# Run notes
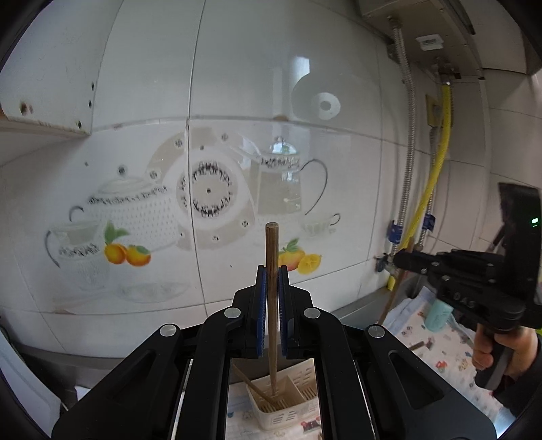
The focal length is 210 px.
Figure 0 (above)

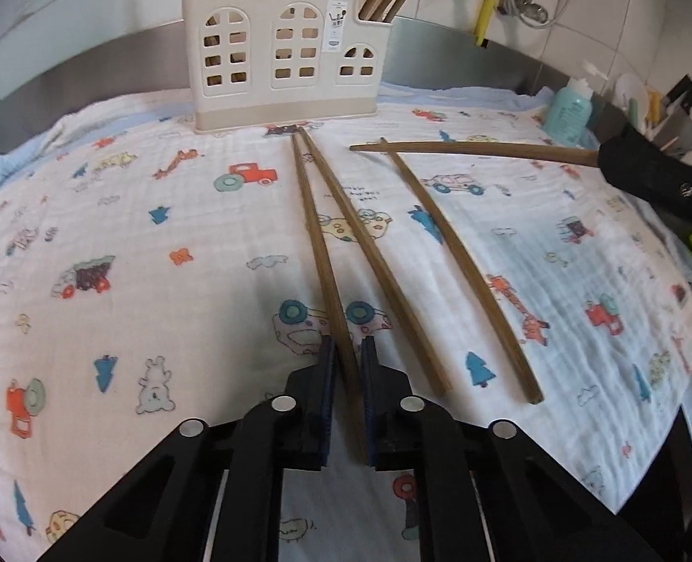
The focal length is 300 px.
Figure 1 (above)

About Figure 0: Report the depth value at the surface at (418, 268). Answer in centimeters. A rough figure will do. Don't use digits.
Sixteen centimetres

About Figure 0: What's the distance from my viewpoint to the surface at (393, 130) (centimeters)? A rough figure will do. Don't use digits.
Thirty-five centimetres

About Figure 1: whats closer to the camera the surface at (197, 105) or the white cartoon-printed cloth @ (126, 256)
The white cartoon-printed cloth @ (126, 256)

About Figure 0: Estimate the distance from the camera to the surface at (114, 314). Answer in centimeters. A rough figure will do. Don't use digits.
Twenty-two centimetres

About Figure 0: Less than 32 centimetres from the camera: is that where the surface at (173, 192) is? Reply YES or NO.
YES

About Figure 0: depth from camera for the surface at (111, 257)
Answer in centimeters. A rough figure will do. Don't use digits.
Twenty centimetres

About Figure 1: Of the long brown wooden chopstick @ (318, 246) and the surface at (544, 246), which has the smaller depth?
The long brown wooden chopstick @ (318, 246)

